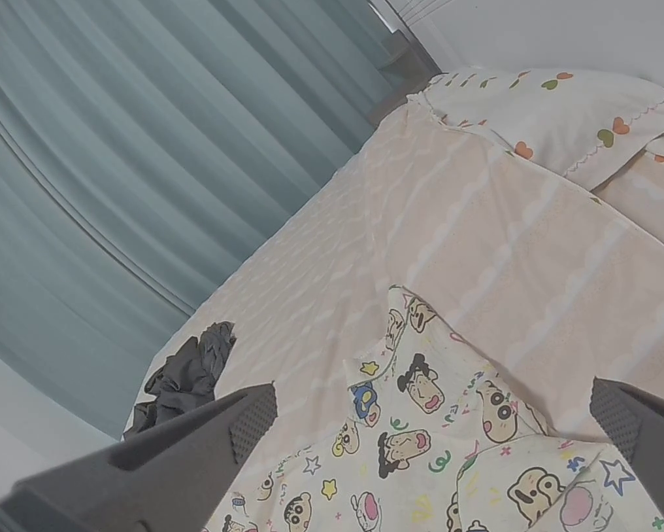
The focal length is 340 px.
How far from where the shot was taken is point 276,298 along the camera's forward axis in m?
0.90

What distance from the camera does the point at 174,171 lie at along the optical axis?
1.54m

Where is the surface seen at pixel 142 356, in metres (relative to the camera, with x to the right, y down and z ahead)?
(-1.171, 0.562, 2.023)

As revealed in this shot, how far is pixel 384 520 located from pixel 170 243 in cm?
170.7

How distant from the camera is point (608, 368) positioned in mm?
191

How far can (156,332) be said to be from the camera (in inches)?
76.62

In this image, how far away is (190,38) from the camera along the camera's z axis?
1266 mm

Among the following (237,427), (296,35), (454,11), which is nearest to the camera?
(237,427)

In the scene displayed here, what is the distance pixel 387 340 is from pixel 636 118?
407 mm

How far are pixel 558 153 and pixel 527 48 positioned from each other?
0.33 metres

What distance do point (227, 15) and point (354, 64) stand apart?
2.008 feet

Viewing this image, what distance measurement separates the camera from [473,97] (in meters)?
0.52

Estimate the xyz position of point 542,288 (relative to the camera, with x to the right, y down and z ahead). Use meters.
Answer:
(0.183, 0.025, 0.262)

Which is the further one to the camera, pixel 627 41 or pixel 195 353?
pixel 195 353

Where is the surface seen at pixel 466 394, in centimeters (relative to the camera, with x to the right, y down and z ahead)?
(11.3, 11.7, 27.7)

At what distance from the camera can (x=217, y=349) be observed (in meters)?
0.89

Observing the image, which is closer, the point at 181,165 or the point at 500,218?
the point at 500,218

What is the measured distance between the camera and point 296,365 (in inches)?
23.38

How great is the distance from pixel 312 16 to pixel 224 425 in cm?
164.7

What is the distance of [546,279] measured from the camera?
0.26m

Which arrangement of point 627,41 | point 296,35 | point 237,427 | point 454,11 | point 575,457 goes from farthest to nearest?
1. point 296,35
2. point 454,11
3. point 627,41
4. point 575,457
5. point 237,427

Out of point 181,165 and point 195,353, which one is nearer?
point 195,353

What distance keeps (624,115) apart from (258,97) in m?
1.43
